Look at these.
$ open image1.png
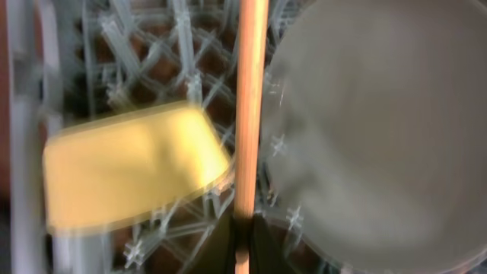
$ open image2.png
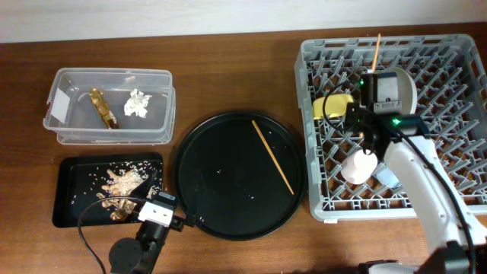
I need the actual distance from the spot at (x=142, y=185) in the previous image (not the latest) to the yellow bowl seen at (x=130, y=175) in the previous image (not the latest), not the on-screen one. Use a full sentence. Going straight from the spot at (x=142, y=185) in the previous image (not the latest) to the yellow bowl seen at (x=130, y=175) in the previous image (not the latest) covers 0.8 cm.
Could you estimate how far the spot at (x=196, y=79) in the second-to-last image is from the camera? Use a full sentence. From the lens, the spot at (x=196, y=79) in the second-to-last image is about 26.4 cm away.
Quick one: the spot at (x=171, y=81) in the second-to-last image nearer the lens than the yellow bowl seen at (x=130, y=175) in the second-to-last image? No.
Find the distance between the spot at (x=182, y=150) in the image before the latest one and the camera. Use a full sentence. Relative to the camera, the spot at (x=182, y=150) in the image before the latest one sits at a depth of 13.5 cm.
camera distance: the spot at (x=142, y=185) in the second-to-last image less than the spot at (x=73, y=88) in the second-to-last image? Yes.
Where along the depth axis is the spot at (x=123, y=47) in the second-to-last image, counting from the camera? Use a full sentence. The spot at (x=123, y=47) in the second-to-last image appears at a camera distance of 25.8 cm.
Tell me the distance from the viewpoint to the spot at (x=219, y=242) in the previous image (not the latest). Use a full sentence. The spot at (x=219, y=242) in the previous image (not the latest) appears at a camera distance of 7.0 cm.
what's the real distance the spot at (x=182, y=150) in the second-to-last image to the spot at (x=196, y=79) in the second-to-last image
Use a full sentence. The straight-line distance between the spot at (x=182, y=150) in the second-to-last image and the spot at (x=196, y=79) in the second-to-last image is 14.8 cm.
